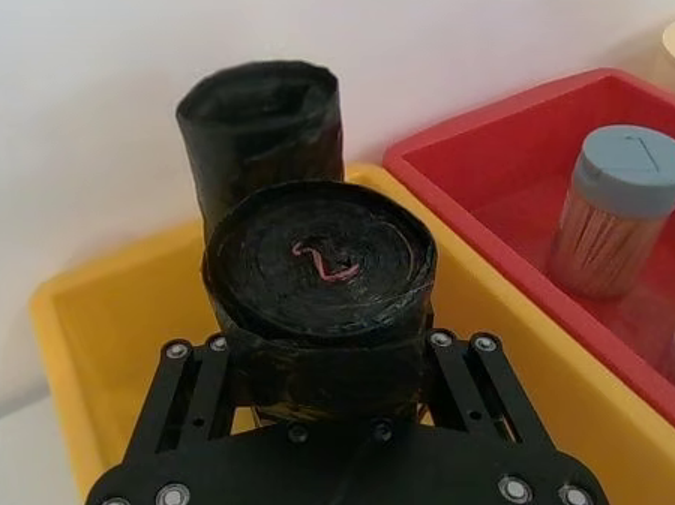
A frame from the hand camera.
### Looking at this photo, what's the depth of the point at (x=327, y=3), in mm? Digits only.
266

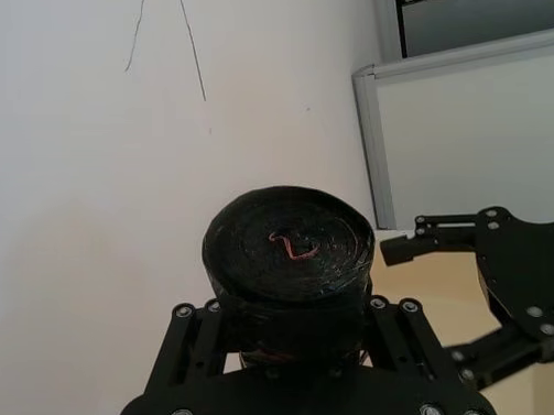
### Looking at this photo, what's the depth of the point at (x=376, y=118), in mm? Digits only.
739

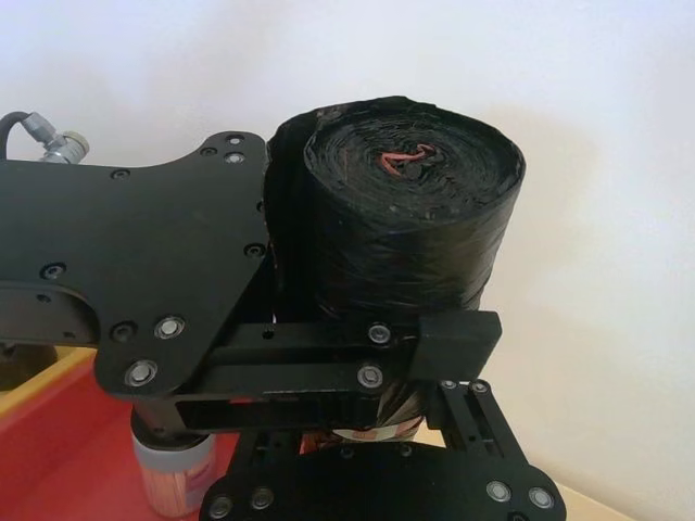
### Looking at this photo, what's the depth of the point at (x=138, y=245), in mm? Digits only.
97

